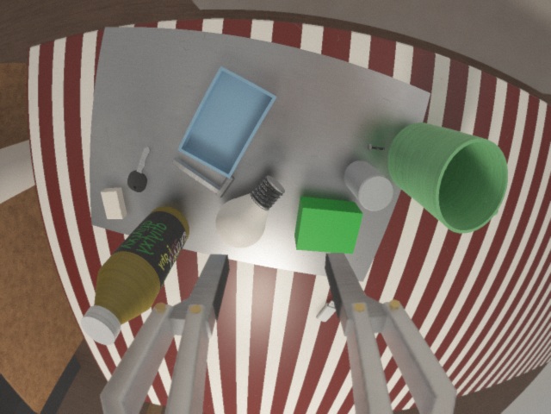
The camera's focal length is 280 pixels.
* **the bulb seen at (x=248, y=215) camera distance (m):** 0.27
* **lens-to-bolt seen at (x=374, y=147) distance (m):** 0.29
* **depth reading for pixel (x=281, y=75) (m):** 0.26
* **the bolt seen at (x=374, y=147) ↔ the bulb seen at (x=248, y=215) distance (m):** 0.15
